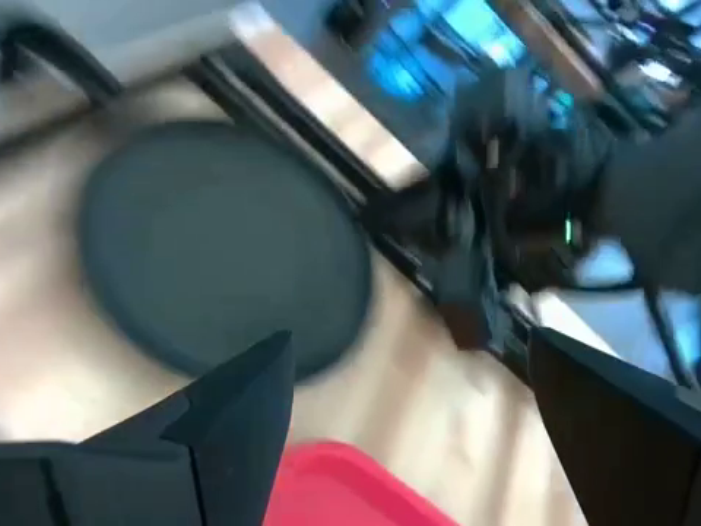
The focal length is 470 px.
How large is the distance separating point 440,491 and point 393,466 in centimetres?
5.2

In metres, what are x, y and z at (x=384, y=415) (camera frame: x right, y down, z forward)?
(0.030, 0.133, 0.411)

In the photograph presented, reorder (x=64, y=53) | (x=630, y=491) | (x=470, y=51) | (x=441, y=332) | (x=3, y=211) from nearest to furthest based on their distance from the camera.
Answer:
(x=630, y=491) < (x=3, y=211) < (x=64, y=53) < (x=441, y=332) < (x=470, y=51)

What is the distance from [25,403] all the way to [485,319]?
0.265 metres

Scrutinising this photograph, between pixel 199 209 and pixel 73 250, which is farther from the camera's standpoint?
pixel 199 209

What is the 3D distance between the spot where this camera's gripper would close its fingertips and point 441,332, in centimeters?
40.6

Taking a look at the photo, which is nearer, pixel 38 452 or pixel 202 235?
pixel 38 452

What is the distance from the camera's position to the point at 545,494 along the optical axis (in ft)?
1.533

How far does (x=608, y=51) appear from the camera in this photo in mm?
1619

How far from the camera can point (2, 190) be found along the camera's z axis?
0.330 meters

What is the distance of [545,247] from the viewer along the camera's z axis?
0.257m

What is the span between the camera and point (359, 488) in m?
0.359

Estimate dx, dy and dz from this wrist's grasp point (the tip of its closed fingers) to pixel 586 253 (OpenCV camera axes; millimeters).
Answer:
(120, -26, 154)

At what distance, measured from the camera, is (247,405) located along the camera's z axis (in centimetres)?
7.5

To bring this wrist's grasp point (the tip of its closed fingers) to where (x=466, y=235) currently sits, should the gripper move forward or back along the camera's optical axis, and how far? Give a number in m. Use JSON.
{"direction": "forward", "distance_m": 0.144}

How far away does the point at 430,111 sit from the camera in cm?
237.7

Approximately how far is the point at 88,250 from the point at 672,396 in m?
0.356

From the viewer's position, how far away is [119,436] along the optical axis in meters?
0.061

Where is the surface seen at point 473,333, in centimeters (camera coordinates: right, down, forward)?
(6.5, 3.7, 24.5)

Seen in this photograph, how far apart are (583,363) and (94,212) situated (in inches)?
13.91

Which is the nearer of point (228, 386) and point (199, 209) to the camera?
point (228, 386)

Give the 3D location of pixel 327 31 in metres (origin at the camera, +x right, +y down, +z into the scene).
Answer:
(-0.113, -1.180, 2.421)

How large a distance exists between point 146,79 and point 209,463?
44.0 centimetres

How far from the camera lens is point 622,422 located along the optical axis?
0.071 m

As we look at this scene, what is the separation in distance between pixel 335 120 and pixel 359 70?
190.4 cm

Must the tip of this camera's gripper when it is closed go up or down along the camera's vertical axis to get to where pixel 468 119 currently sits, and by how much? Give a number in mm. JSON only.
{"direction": "up", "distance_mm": 93}

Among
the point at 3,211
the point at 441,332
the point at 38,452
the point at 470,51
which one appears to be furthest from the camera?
the point at 470,51
